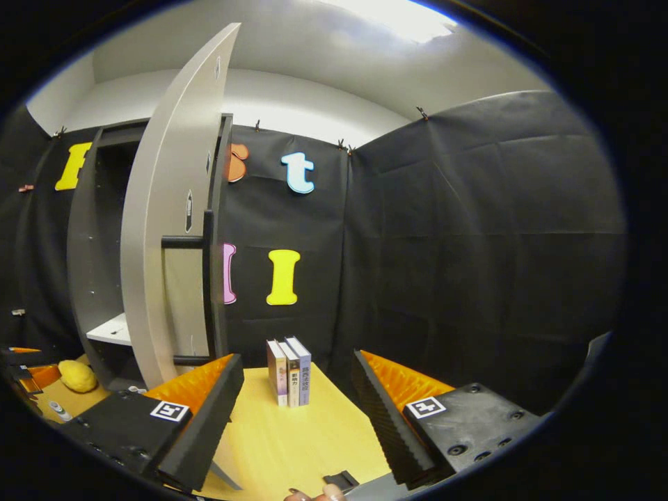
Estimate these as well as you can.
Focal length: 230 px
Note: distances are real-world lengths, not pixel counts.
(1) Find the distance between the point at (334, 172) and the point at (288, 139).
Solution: approximately 34.5 cm
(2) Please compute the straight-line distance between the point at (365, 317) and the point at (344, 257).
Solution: approximately 39.8 cm
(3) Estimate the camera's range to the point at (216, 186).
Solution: approximately 39.8 cm
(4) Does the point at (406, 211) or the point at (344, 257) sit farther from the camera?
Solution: the point at (344, 257)
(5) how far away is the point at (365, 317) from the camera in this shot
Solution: approximately 110.6 cm
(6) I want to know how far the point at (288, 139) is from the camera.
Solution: approximately 110.8 cm
